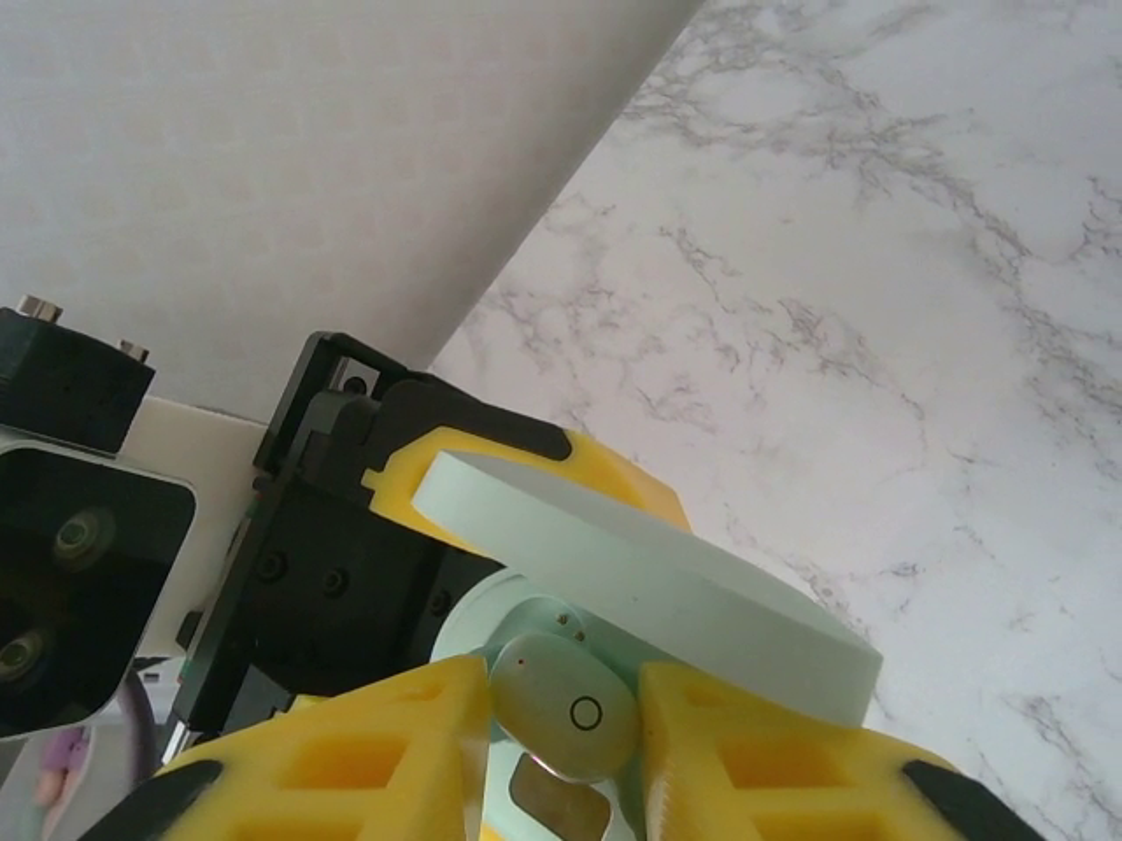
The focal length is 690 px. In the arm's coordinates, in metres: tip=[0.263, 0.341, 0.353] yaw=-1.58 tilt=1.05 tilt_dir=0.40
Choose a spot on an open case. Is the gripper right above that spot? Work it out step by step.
Open case: at (649, 579)
Going straight down, the gripper lands at: (564, 688)
Error right in the picture ≈ 0.025 m
Error up in the picture ≈ 0.007 m
Picture right, in the arm's axes = (cos(yaw), sin(yaw)) = (cos(-1.58), sin(-1.58)) = (-0.009, -1.000)
Picture up, in the arm's axes = (-sin(yaw), cos(yaw)) = (1.000, -0.009)
Move = error right × picture right + error up × picture up = 0.025 × (-0.009, -1.000) + 0.007 × (1.000, -0.009) = (0.007, -0.025) m
New position = tip + move = (0.263, 0.341) + (0.007, -0.025) = (0.270, 0.316) m
Length of the move = √(0.007² + (-0.025)²) = 0.026 m
Lined up (within 0.02 m)? 0.026 ≥ 0.02, so no
